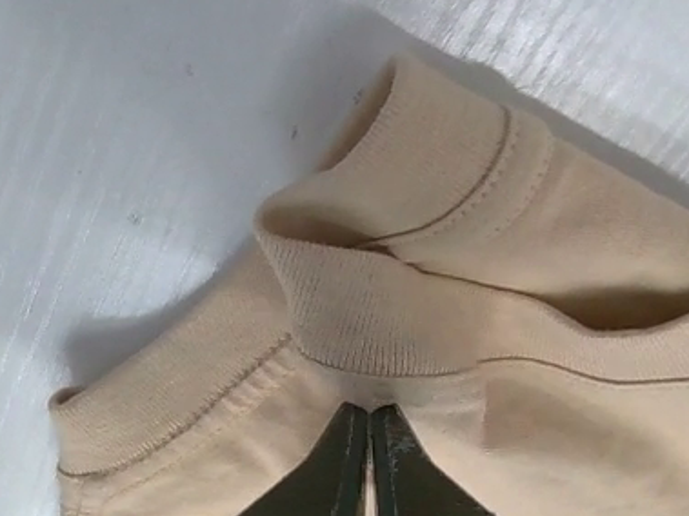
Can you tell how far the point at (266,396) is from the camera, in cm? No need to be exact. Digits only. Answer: 16
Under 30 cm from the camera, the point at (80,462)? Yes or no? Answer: yes
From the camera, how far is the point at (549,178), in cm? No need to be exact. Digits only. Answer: 14
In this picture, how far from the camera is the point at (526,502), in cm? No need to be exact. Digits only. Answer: 18
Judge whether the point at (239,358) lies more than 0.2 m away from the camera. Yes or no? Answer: no
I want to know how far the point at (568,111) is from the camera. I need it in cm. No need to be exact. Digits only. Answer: 13
